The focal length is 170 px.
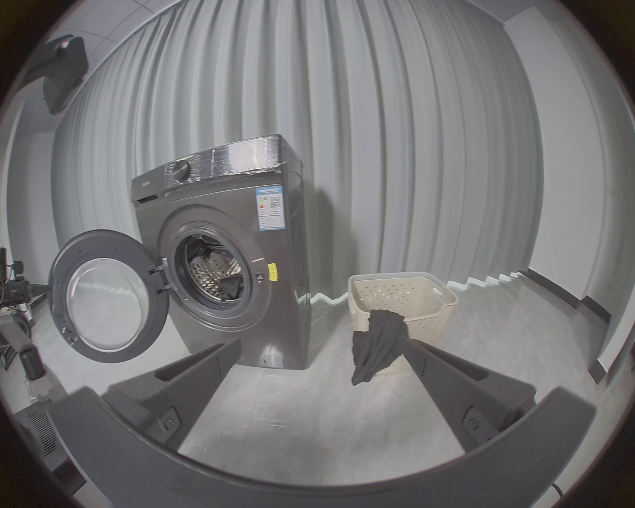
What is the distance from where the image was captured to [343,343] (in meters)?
0.79

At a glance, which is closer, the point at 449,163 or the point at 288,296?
the point at 288,296

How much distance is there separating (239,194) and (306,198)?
573 mm

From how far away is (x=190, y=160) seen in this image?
14.85 inches

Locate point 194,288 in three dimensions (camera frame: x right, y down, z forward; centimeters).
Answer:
(-48.9, 14.0, 58.6)

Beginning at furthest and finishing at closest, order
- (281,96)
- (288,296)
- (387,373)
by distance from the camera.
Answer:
(281,96) > (387,373) > (288,296)

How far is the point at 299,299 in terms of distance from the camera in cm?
54.9

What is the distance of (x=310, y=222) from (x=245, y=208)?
0.59m

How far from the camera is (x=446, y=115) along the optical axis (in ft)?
2.36

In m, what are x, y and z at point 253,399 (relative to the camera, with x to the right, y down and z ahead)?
(-0.248, 0.564, 0.518)

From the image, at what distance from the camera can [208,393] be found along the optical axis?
0.06 m

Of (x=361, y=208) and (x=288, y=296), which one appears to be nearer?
(x=288, y=296)

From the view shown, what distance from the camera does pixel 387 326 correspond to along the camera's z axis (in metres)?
0.45

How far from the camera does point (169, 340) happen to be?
2.422 feet

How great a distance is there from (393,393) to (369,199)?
0.94 metres

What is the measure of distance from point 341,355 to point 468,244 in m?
1.14

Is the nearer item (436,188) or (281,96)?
(281,96)

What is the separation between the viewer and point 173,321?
593mm

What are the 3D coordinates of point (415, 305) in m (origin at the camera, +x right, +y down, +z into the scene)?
(0.466, 0.245, 0.735)

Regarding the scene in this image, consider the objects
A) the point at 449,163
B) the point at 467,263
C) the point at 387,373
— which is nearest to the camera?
the point at 387,373

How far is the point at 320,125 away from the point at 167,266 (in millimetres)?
990

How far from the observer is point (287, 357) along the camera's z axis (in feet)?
2.00

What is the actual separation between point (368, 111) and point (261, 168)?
2.606 ft
